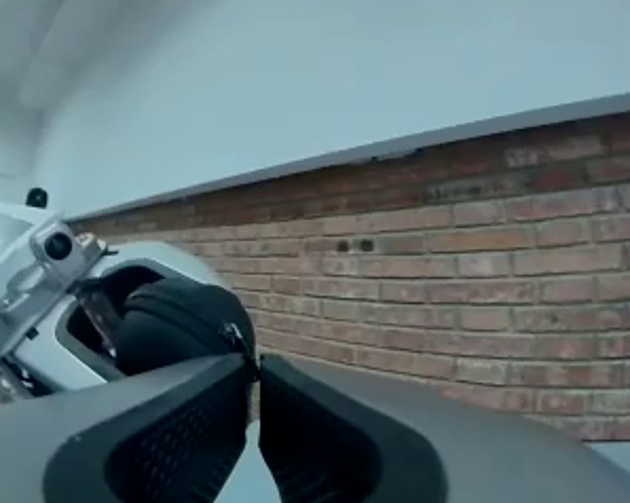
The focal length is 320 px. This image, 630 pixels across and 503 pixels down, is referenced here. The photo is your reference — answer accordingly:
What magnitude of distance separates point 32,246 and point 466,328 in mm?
761

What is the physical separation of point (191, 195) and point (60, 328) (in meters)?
1.165

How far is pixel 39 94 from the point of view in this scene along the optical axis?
220.8 centimetres

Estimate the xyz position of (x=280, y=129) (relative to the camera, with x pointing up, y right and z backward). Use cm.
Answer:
(34.2, -9.2, -85.1)

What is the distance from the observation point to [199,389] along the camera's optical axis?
0.279 ft

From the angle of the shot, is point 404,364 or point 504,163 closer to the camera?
point 504,163

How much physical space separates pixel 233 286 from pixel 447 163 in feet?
2.513

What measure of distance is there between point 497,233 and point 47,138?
3.599m

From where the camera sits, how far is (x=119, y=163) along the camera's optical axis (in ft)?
4.569

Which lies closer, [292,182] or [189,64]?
[292,182]

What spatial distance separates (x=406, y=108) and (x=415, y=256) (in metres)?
0.337

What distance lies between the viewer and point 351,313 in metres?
0.844

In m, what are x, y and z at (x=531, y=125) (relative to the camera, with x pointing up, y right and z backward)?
(0.239, 0.450, -0.575)

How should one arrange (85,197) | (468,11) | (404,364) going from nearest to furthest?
1. (468,11)
2. (404,364)
3. (85,197)

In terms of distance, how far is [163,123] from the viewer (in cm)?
118.5

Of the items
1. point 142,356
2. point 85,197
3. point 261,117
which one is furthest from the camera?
point 85,197

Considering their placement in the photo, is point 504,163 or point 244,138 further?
point 244,138

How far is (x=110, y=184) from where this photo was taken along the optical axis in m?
1.438

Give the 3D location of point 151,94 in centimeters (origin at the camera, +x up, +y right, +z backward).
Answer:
(74.4, -76.4, -126.1)

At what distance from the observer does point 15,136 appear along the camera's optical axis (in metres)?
2.192

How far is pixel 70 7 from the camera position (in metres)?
1.443

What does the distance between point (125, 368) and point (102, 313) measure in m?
0.067

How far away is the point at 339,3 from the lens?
28.96 inches
